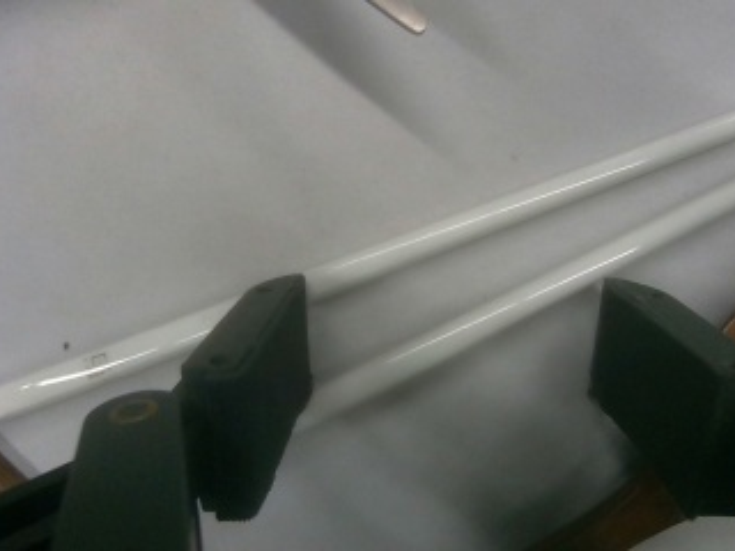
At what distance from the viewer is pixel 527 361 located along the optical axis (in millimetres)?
104

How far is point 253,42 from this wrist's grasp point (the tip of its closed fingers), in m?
0.07

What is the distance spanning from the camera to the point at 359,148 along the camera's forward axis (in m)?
0.11

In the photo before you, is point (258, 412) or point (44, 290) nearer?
point (258, 412)

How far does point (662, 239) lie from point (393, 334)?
60 mm

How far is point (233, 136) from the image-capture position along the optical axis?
4.41 inches

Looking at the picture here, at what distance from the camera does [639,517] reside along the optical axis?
0.301 feet

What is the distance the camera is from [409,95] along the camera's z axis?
0.353 ft

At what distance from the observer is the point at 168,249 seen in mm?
114

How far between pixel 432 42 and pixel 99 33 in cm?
7.4

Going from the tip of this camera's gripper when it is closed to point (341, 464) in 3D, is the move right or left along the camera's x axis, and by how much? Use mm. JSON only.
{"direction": "left", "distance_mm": 23}

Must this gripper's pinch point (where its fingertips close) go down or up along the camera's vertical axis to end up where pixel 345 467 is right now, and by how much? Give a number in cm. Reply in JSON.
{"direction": "down", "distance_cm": 3.5}

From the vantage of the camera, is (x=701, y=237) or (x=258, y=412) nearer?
(x=258, y=412)

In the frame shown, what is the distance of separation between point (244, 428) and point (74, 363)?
70 millimetres

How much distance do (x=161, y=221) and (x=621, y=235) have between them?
0.327ft

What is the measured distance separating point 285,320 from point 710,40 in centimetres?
10.5

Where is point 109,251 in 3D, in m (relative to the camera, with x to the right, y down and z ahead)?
(-0.057, -0.005, 0.115)

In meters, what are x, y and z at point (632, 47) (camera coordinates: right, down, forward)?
(0.057, -0.049, 0.102)

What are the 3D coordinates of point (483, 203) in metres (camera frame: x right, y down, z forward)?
(0.025, -0.015, 0.105)

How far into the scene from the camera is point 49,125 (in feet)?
0.38

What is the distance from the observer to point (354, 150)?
0.11 metres

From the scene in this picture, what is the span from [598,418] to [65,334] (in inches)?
4.66

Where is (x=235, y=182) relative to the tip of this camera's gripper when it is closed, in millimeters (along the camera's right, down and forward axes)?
(-46, -27, 1)

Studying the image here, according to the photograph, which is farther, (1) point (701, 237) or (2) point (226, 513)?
(1) point (701, 237)

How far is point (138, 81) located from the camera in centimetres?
11.5
